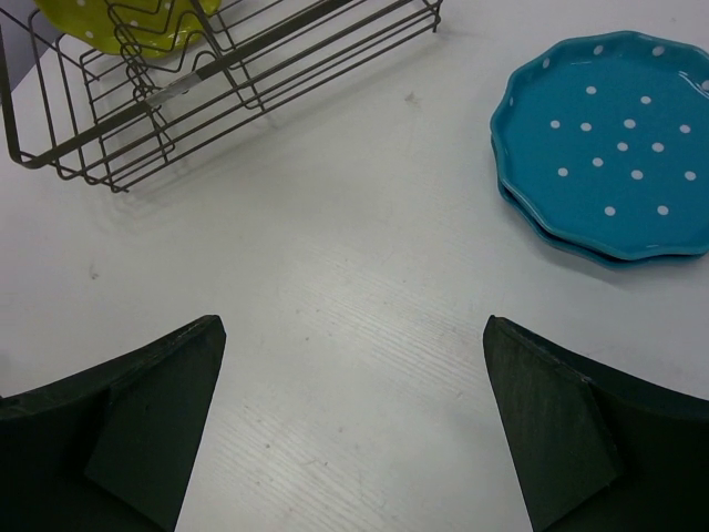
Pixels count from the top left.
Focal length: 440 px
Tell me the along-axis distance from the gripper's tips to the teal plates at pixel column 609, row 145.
20.7 cm
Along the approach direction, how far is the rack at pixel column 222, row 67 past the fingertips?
24.4 cm
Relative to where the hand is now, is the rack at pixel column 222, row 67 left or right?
Left
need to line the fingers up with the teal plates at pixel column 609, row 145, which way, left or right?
Right
